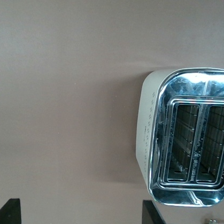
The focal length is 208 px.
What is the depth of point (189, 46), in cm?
47.4
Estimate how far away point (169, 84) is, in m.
0.324
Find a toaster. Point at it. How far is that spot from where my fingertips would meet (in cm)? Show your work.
Where the fingertips would meet: at (83, 204), depth ~ 16.4 cm
Toaster: at (197, 139), depth ~ 35.0 cm
Ahead = object depth - fingertip depth = 35.0 - 16.4 = 18.6 cm
Right of the fingertips ~ 18.2 cm
Down from the fingertips ~ -4.3 cm
Distance = sqrt(ahead**2 + right**2 + down**2) = sqrt(18.6**2 + 18.2**2 + (-4.3)**2) = 26.4 cm
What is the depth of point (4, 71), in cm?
49.9
